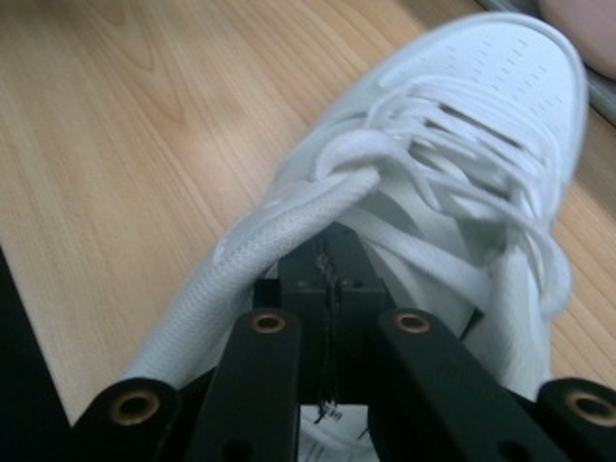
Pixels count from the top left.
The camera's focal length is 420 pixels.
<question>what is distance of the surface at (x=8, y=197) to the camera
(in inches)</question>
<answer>7.3 in.</answer>
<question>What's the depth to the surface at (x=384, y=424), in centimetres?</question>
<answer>7.1 cm.</answer>
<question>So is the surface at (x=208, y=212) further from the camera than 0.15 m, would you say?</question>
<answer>Yes.</answer>
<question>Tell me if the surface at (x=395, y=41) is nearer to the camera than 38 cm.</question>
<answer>Yes.</answer>
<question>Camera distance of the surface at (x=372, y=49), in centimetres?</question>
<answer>24.4 cm.</answer>
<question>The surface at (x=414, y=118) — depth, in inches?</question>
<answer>5.7 in.</answer>
